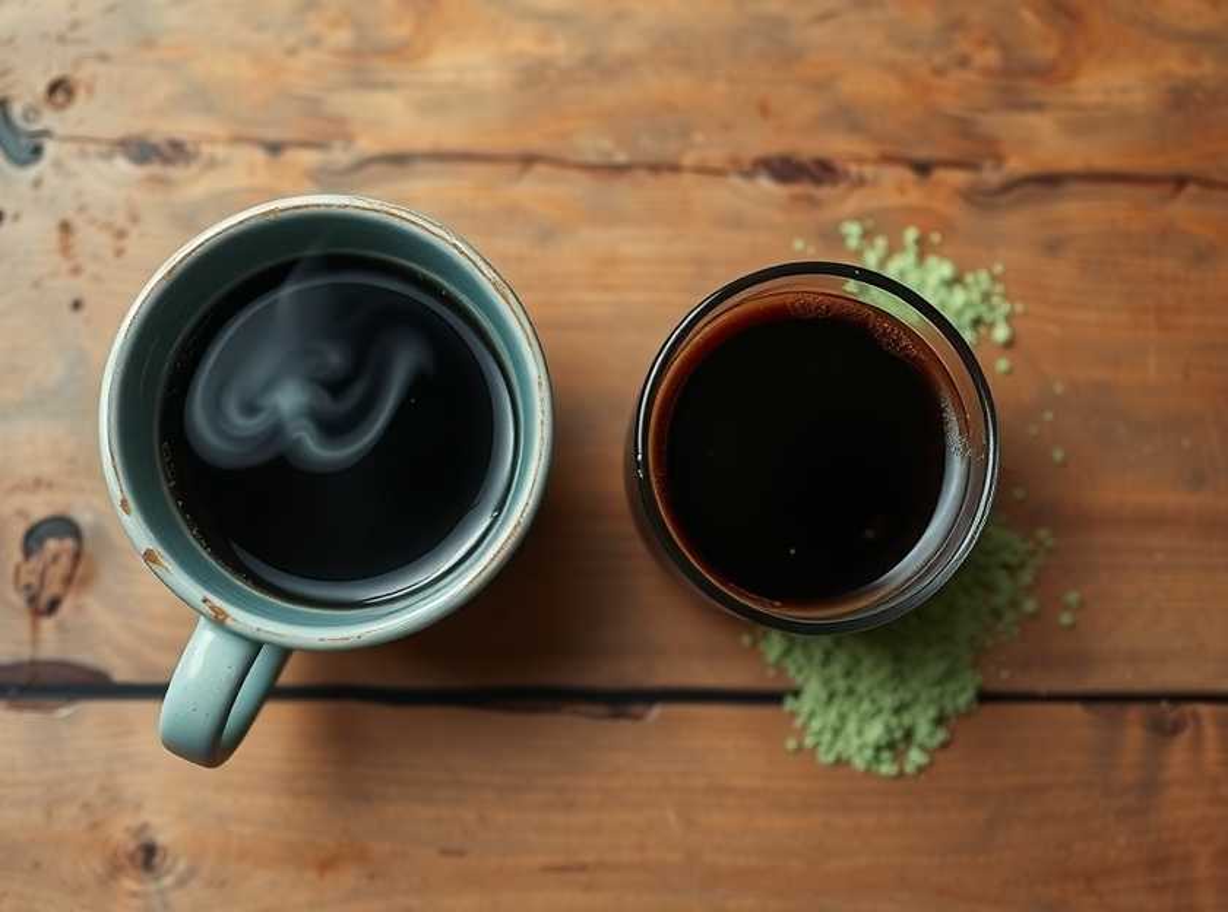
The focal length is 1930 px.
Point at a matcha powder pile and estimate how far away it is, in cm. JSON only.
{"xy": [950, 629], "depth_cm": 43.1}
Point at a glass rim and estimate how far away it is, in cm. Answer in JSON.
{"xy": [958, 529], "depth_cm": 39.6}
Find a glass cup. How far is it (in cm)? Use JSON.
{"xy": [959, 449], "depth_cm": 40.2}
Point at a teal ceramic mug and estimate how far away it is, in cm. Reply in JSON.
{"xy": [187, 564], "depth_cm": 37.2}
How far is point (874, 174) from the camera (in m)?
0.438
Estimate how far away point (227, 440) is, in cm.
40.0
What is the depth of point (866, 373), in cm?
40.3
